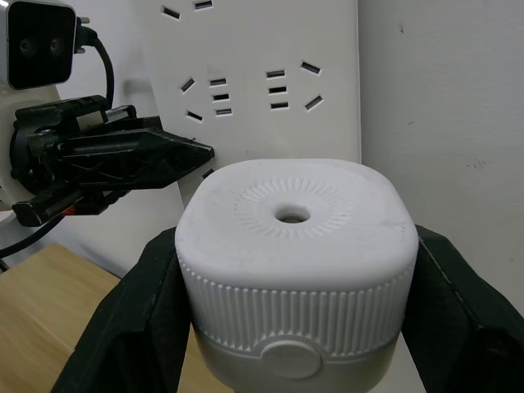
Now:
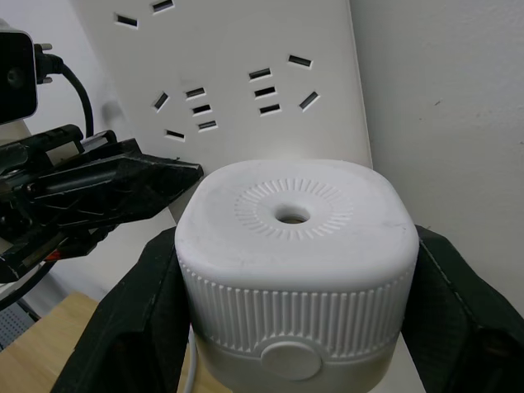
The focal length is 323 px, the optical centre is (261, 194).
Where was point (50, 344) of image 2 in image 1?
[27, 290]
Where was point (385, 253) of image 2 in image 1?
on the gripper
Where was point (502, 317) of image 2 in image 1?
on the gripper
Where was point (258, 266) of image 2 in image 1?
moved
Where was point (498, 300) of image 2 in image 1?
on the gripper
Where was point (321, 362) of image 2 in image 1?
on the gripper
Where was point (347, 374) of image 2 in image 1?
on the gripper
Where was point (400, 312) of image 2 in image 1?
on the gripper
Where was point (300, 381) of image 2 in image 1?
on the gripper
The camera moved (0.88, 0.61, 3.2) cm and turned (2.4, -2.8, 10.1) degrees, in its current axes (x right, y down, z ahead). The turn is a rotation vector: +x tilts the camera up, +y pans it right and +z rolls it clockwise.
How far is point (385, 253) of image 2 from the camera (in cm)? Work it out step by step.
In image 1: it moves with the camera, so can't triangulate
Depth ≈ 6.5 cm
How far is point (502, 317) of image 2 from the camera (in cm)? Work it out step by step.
In image 1: it moves with the camera, so can't triangulate
Depth ≈ 5.9 cm
